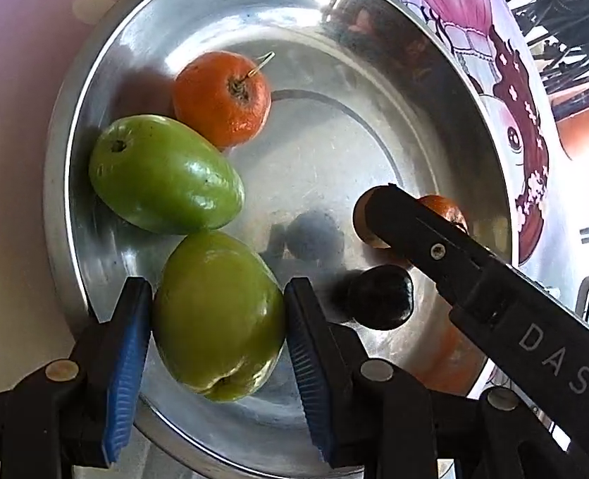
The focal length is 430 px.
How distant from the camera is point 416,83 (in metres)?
0.223

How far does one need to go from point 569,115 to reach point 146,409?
1068mm

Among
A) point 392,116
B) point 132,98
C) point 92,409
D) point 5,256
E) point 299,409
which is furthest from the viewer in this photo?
point 392,116

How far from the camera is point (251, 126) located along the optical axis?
0.150 m

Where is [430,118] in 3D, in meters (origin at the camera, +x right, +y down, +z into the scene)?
(0.079, -0.065, 0.229)

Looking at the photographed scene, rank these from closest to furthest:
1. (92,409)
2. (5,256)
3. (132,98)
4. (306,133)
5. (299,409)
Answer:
(92,409), (5,256), (132,98), (299,409), (306,133)

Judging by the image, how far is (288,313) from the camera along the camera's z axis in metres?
0.115

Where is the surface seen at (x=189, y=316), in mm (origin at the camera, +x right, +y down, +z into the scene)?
(-26, 19, 104)

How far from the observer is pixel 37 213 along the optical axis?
0.410 ft

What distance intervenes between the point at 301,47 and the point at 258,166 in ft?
0.222

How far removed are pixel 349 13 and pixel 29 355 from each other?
207 mm

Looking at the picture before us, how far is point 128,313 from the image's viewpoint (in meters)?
0.097

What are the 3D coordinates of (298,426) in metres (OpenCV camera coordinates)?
(0.004, 0.076, 0.165)

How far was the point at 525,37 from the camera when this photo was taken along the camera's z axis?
0.926 metres

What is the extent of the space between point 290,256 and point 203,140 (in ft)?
0.216

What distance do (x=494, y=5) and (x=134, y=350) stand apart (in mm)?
420

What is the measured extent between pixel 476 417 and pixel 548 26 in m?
1.147

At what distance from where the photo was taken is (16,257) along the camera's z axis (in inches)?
4.71

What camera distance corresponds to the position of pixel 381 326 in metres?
0.183

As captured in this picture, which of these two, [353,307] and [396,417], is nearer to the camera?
[396,417]

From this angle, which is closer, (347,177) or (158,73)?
(158,73)

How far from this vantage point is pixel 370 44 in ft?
0.690
